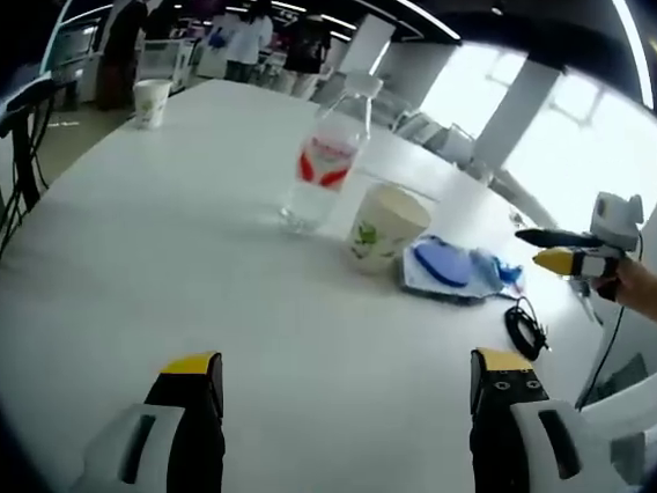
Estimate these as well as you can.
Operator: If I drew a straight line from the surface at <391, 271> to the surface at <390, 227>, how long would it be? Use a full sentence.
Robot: The Euclidean distance from the surface at <391, 271> to the surface at <390, 227> measures 3.2 inches.
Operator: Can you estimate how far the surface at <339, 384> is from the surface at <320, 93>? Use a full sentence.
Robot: The 3D distance between the surface at <320, 93> and the surface at <339, 384> comes to 68.2 inches.
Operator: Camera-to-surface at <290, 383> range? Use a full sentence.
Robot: From where the picture was taken, the surface at <290, 383> is about 5.9 inches away.
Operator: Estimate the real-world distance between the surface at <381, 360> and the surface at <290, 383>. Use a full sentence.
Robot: The vector from the surface at <381, 360> to the surface at <290, 383> has a length of 3.2 inches.
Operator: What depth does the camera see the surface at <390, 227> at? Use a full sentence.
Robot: The distance between the lens and the surface at <390, 227> is 8.6 inches.
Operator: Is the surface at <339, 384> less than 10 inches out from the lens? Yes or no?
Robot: yes
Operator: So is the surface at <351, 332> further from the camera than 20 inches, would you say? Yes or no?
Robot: no
